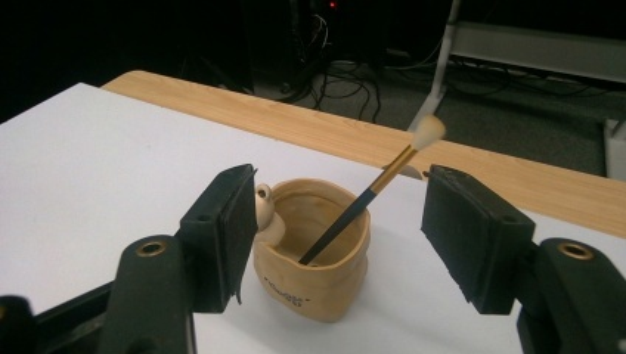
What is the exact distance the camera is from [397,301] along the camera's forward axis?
0.239 meters

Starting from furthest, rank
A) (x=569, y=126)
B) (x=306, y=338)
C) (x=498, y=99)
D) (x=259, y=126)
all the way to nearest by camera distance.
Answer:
(x=498, y=99) → (x=569, y=126) → (x=259, y=126) → (x=306, y=338)

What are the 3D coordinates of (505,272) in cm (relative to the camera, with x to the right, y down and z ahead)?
(4.4, 2.2, 7.2)

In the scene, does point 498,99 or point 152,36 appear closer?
point 152,36

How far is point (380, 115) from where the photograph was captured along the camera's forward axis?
1595 millimetres

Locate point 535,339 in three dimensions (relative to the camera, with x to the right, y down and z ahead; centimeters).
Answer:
(4.4, 3.2, 6.2)

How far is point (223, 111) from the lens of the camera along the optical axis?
1.583ft

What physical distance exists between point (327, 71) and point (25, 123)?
5.327 feet

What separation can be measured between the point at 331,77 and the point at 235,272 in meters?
1.926

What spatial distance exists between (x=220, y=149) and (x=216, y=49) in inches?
50.25

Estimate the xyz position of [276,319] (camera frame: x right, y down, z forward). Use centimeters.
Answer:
(-2.6, 10.6, 23.7)

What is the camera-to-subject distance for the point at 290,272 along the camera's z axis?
0.613 feet

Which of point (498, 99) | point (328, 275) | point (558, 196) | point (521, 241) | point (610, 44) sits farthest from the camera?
point (498, 99)

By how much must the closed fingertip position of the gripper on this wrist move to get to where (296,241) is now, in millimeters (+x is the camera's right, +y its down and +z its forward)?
(-22, 45, 144)

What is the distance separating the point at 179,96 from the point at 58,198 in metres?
0.241

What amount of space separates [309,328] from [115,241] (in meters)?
0.202

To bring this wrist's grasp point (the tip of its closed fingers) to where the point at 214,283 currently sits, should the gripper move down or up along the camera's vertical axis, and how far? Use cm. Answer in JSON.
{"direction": "down", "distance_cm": 1.8}

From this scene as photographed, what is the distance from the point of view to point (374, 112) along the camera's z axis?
5.287ft

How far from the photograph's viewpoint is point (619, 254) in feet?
0.825

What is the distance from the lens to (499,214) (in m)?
0.071

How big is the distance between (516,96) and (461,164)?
1.595m

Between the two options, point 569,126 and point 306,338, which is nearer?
point 306,338

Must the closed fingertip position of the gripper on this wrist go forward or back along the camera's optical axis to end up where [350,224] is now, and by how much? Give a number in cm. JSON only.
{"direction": "forward", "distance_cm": 11.4}

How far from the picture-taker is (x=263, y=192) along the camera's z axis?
18.9 cm

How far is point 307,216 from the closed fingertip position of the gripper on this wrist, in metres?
0.139

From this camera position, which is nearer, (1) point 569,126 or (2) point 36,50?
(2) point 36,50

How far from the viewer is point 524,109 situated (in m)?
1.553
